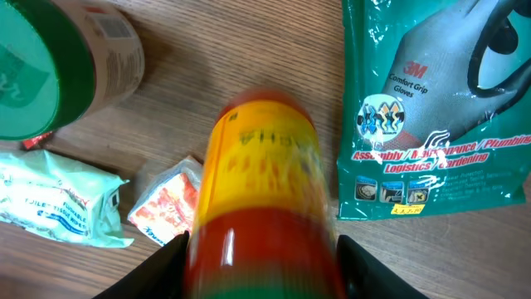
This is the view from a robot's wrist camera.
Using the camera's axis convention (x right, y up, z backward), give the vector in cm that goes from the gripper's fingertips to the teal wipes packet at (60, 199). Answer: (-16.2, -0.6, -11.9)
